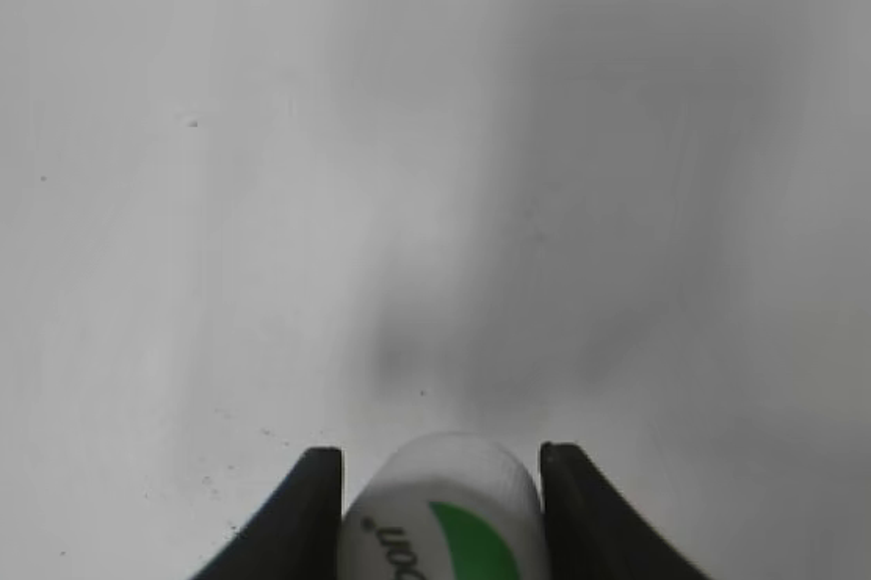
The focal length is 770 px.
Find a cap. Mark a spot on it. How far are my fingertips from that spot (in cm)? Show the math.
Where the fingertips would meet: at (444, 508), depth ≈ 12.1 cm
Cap: at (445, 555), depth ≈ 9.9 cm
Ahead = object depth - fingertip depth = 9.9 - 12.1 = -2.2 cm
Right of the fingertips ≈ 0.0 cm
Down from the fingertips ≈ 0.1 cm
Distance = √(ahead² + right² + down²) = √((-2.2)² + 0.0² + 0.1²) = 2.2 cm
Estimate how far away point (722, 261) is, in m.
0.133
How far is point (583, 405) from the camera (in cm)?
14.1
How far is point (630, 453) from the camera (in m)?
0.142
